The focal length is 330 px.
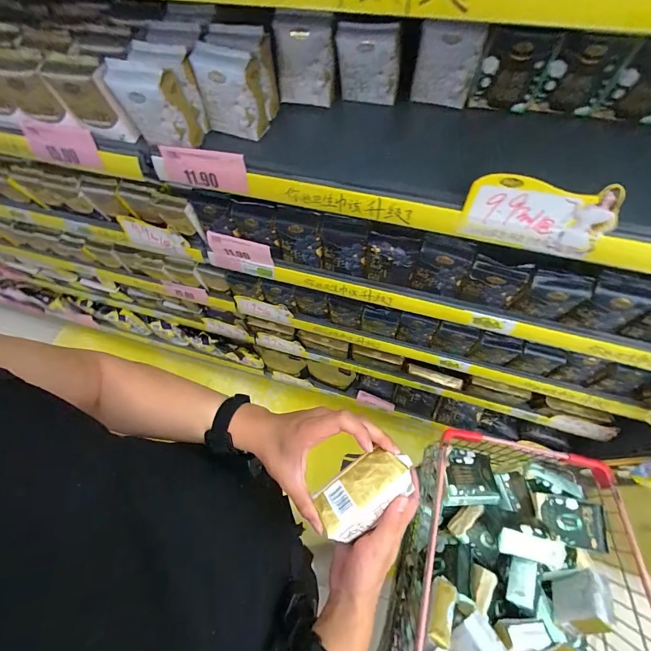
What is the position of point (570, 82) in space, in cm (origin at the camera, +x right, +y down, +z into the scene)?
(35.8, -35.5, 48.7)

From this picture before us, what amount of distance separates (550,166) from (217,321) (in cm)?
98.2

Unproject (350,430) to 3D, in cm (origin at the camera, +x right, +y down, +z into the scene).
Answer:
(2.5, 10.4, 33.1)

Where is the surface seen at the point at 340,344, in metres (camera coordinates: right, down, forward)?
(0.044, 0.059, 1.023)

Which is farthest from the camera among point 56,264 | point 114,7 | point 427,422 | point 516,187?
point 427,422

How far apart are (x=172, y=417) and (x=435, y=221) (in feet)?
1.450

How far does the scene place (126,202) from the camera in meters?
0.692

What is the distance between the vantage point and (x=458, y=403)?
1.159 meters

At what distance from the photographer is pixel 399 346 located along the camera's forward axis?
896 millimetres

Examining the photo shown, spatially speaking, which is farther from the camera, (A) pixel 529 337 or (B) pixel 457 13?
(A) pixel 529 337

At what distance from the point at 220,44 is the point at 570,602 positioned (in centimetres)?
113.1

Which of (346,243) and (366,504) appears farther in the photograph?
(346,243)

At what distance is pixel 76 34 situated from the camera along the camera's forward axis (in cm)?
48.3

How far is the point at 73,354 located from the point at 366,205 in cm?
42.9

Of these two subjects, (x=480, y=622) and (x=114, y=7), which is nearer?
(x=114, y=7)

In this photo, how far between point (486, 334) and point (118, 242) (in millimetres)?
903

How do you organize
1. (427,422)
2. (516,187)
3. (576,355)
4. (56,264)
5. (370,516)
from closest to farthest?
(370,516), (516,187), (576,355), (56,264), (427,422)

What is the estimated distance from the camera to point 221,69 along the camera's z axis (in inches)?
17.75

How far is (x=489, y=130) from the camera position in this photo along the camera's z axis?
56.8cm

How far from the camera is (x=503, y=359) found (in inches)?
31.13

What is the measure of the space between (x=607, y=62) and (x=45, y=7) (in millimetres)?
827

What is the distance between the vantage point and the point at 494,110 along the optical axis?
1.779 ft

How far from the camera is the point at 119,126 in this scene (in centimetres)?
50.6
